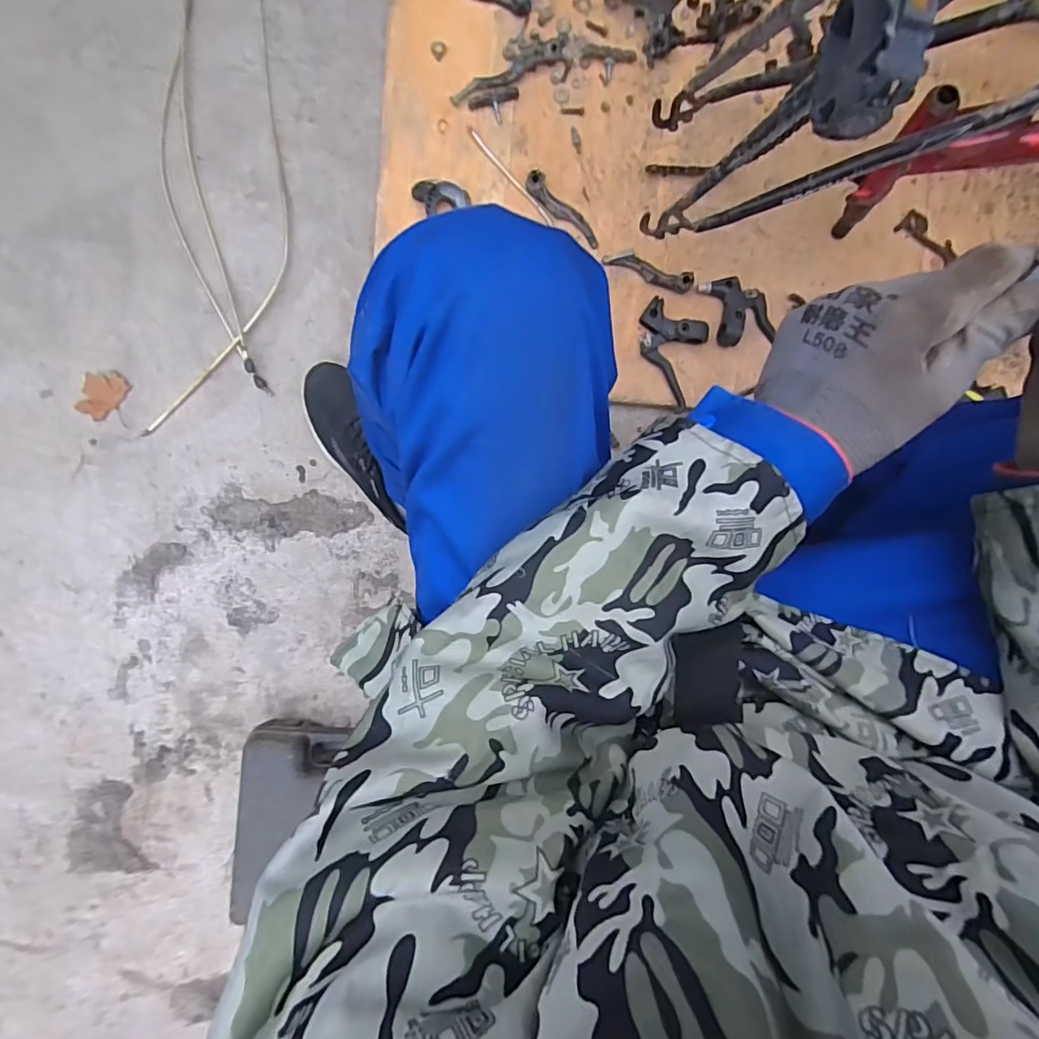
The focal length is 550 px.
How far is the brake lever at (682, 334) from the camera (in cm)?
72.9
